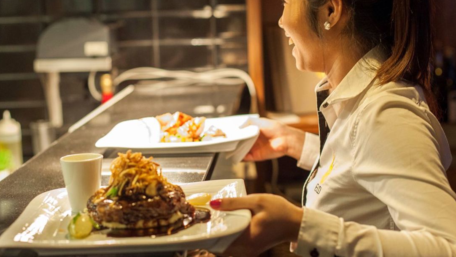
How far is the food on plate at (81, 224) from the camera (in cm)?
101.4
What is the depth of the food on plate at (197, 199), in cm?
115.8
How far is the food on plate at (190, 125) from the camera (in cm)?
178.1
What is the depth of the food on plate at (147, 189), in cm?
103.9
